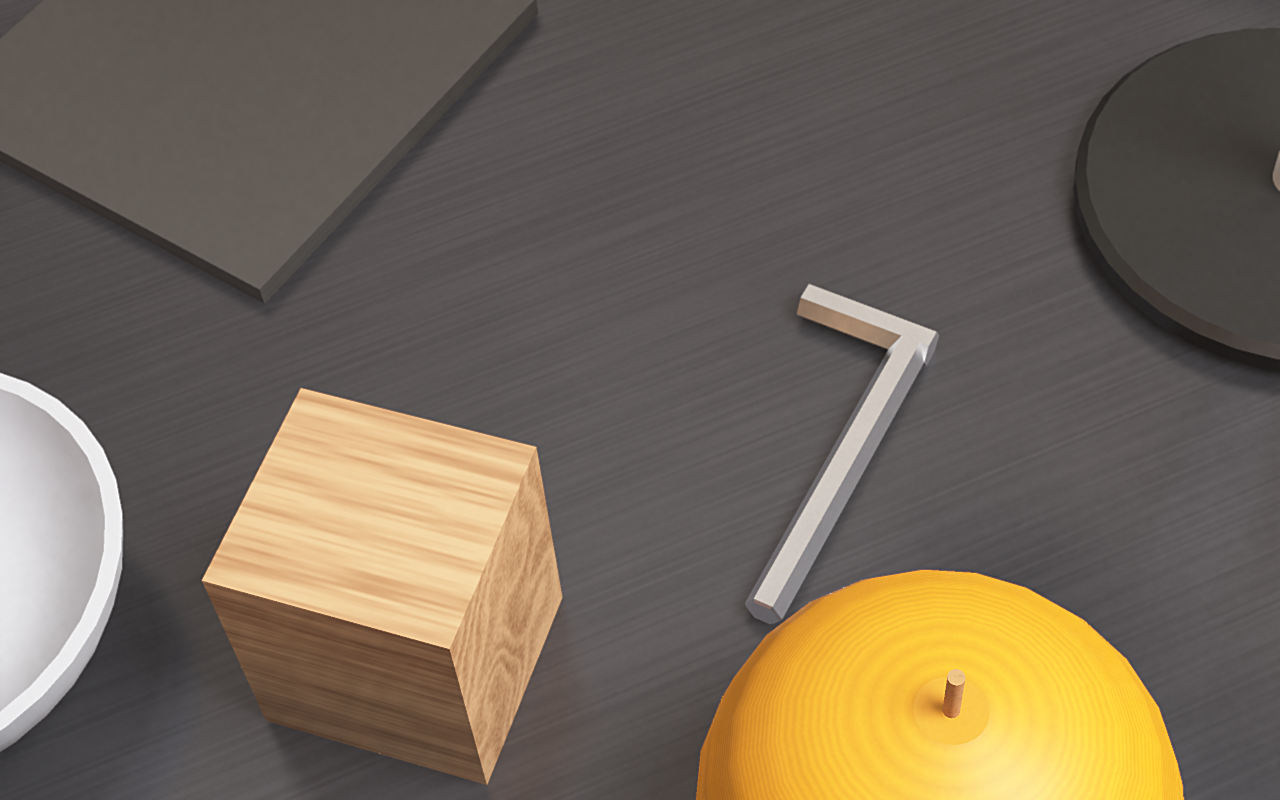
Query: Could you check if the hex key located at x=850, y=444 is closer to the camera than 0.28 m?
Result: No.
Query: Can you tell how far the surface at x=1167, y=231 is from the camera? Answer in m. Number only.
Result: 0.419
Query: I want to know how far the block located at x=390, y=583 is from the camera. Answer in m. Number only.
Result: 0.331
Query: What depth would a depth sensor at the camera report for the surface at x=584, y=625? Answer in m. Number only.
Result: 0.383
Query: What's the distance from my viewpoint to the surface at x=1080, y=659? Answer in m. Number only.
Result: 0.303
